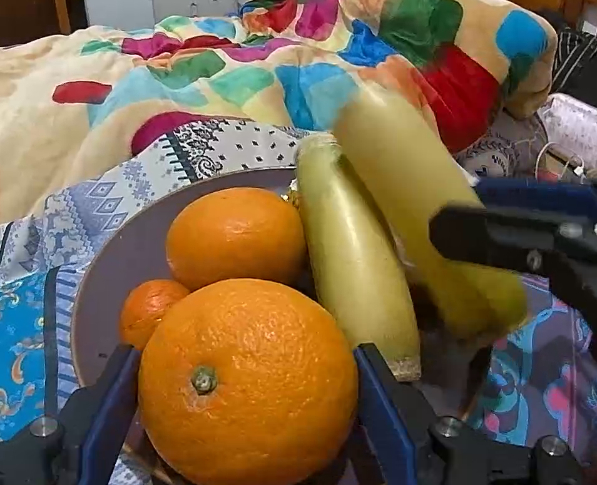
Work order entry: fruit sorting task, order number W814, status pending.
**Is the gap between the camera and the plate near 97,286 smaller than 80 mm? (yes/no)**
No.

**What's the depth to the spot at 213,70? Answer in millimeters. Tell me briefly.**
The spot at 213,70 sits about 512 mm away.

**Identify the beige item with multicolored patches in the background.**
It is a piece of soft bedding, such as a blanket or comforter.

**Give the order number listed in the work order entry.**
The order number is W814.

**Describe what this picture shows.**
A gripper is positioned around an orange citrus fruit on a round dish that also holds other orange fruits and pale yellow-green elongated ones, with colorful patterned fabric around it.

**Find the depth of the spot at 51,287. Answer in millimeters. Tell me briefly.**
That's 182 mm.

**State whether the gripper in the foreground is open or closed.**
Open, around a fruit

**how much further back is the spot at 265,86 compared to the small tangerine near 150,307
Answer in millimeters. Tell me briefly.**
By about 318 mm.

